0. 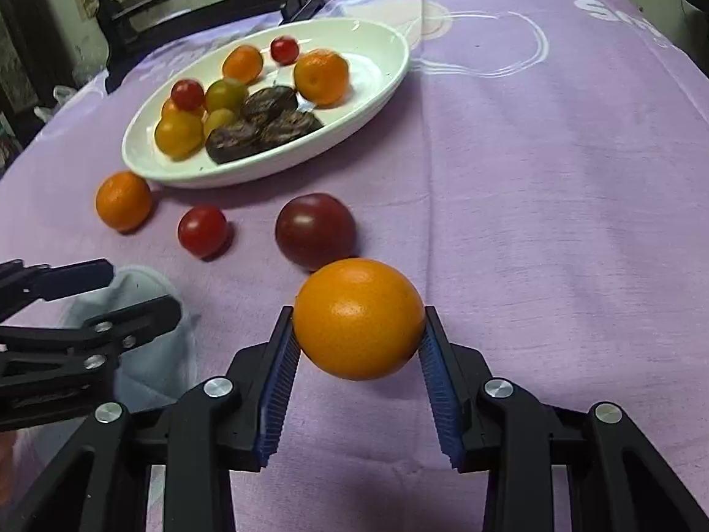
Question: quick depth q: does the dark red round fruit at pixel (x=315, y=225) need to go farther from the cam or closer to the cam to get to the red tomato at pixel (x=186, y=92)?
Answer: farther

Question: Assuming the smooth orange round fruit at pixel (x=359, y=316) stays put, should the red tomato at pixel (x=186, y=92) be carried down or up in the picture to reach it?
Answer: down

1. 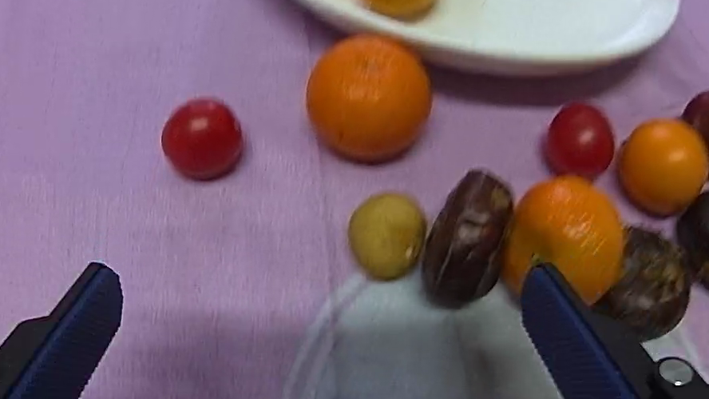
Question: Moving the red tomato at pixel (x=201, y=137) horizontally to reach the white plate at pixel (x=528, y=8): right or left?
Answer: right

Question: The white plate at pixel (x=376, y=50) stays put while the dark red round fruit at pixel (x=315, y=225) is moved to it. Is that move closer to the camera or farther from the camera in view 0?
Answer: farther

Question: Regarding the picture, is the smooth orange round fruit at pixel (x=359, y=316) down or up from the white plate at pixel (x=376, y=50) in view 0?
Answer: down

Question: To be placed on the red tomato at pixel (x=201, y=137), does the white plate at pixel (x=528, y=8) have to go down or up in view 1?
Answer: down

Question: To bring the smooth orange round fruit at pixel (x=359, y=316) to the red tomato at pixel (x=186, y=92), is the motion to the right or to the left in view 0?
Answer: left

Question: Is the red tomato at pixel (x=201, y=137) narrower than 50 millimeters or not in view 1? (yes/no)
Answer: yes

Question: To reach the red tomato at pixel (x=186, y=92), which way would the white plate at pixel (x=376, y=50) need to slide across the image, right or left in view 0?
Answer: left

